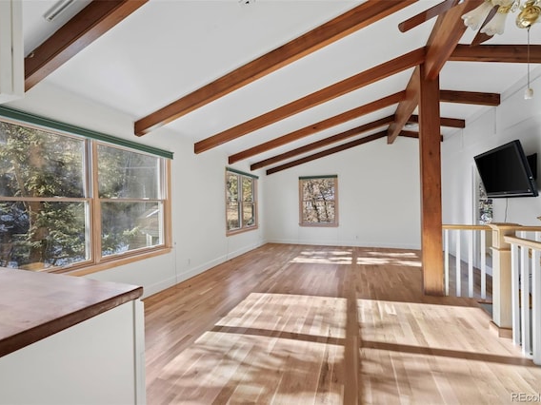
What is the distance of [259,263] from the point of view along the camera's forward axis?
553cm

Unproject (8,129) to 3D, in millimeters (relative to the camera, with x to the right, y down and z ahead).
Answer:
(-2141, -594, 2274)

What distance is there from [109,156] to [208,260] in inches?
101

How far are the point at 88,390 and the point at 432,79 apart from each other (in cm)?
427

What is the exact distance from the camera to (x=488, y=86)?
13.5 feet

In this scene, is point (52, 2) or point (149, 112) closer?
point (52, 2)

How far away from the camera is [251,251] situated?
694 cm

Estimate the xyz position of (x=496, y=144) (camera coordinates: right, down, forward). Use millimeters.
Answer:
(3517, -895, 4406)

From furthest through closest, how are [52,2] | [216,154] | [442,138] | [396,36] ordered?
[442,138] → [216,154] → [396,36] → [52,2]

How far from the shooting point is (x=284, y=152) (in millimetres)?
7106

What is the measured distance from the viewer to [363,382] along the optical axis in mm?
1875

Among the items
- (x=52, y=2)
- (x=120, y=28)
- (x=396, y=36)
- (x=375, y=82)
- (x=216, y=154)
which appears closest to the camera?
(x=52, y=2)

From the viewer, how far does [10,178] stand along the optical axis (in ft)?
7.44

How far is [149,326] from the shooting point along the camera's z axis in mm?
2713

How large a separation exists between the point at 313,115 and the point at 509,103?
110 inches

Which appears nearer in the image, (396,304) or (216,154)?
(396,304)

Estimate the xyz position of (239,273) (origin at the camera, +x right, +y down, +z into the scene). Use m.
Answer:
(-0.53, 1.21, 4.79)

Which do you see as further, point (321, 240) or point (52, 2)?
point (321, 240)

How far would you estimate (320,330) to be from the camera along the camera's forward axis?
2.64m

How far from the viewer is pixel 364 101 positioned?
480 centimetres

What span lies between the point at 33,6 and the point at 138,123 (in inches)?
71.3

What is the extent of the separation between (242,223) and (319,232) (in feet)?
7.51

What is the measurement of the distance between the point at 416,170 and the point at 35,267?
24.9 feet
